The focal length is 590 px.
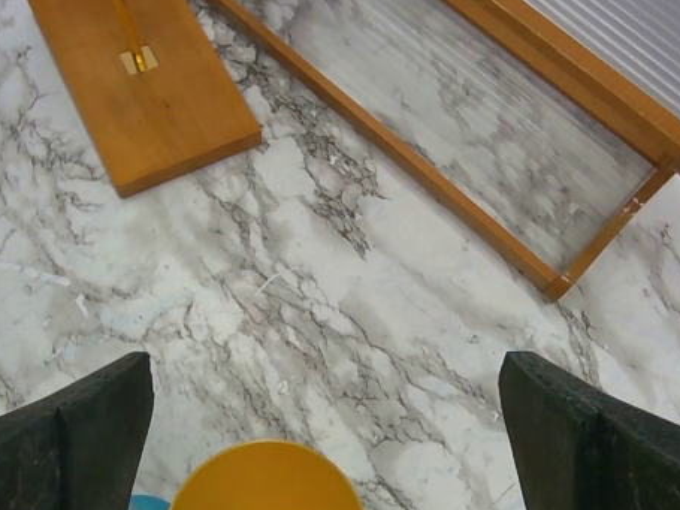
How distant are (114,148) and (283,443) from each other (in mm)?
309

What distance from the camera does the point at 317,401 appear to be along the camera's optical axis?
407mm

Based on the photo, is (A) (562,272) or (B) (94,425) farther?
(A) (562,272)

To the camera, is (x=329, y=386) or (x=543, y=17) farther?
(x=329, y=386)

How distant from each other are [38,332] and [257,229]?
0.563 ft

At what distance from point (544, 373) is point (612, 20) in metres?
0.40

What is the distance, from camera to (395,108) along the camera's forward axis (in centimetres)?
51.9

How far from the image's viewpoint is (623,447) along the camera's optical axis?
0.08 meters

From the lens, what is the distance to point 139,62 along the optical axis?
488 millimetres

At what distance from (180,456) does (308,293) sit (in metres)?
0.14

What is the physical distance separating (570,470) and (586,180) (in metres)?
0.45

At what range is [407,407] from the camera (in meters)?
0.41

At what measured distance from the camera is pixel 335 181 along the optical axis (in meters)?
0.48

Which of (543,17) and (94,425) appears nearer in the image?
(94,425)

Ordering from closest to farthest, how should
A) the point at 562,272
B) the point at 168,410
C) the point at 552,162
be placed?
the point at 168,410, the point at 562,272, the point at 552,162

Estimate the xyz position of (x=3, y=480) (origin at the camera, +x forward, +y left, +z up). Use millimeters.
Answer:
(83, 48, -32)

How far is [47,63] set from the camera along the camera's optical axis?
1.664 ft

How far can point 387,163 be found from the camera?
494mm

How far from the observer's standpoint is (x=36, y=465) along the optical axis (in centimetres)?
9.1

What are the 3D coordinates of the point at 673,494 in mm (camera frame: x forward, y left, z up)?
(70, -41, -30)

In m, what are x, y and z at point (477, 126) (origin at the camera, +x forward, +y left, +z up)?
(0.518, -0.120, 0.112)

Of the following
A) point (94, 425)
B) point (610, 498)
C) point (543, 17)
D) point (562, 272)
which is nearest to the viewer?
point (610, 498)

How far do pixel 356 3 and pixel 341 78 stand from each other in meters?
0.09
